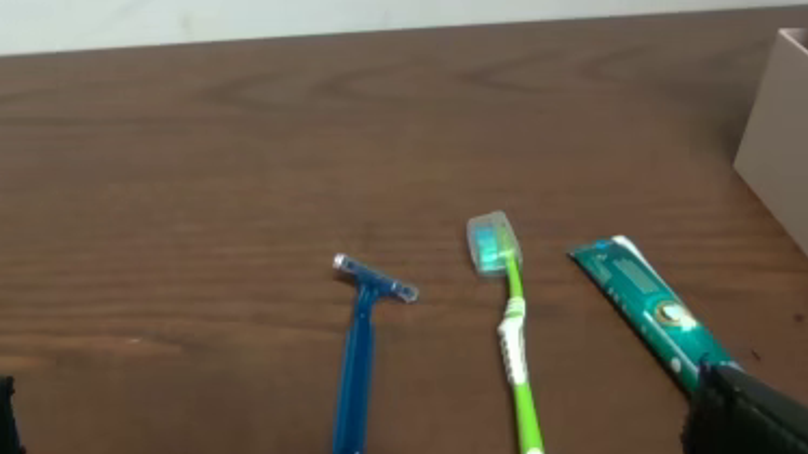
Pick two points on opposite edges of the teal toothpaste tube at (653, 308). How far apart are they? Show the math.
Physical size ~ 2.6 cm
Edge pixels: (631, 328), (674, 291)
Size in the image = sqrt((674 - 631)**2 + (328 - 291)**2) = 57 px
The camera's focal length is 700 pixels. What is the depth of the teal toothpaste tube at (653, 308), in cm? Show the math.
Depth = focal length * physical size / size in the image = 700 * 2.6 / 57 = 31.9 cm
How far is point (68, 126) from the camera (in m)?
0.50
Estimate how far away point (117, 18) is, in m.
0.59
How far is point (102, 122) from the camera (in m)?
0.50
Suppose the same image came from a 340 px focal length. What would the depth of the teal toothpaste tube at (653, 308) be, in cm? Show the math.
Depth = focal length * physical size / size in the image = 340 * 2.6 / 57 = 15.5 cm
